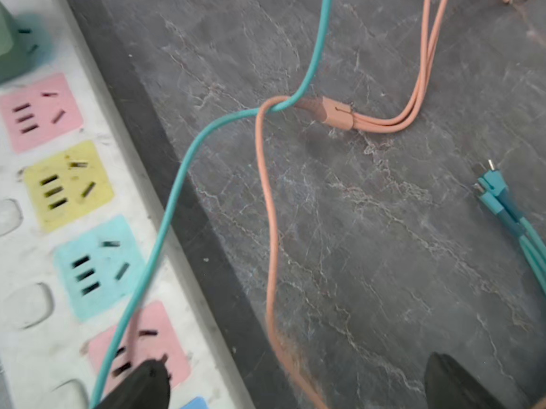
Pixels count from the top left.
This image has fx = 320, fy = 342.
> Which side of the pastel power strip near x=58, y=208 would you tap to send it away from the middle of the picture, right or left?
Right.
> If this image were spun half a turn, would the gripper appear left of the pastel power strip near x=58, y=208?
Yes.
